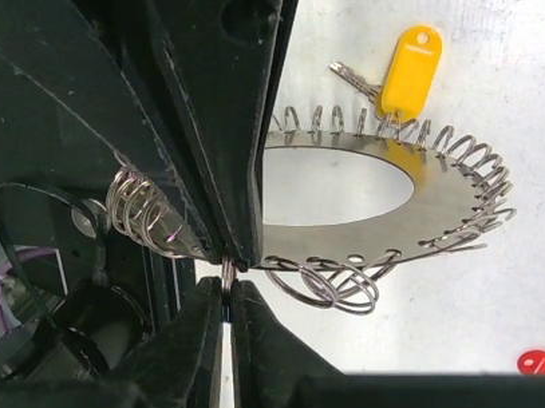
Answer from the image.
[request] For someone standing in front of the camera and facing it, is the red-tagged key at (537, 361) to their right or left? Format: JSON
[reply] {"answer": "left"}
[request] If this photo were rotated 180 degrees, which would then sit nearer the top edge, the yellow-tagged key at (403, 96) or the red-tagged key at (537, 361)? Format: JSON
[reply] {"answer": "the red-tagged key"}
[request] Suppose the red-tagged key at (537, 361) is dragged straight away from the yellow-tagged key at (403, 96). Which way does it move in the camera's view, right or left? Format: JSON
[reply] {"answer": "right"}
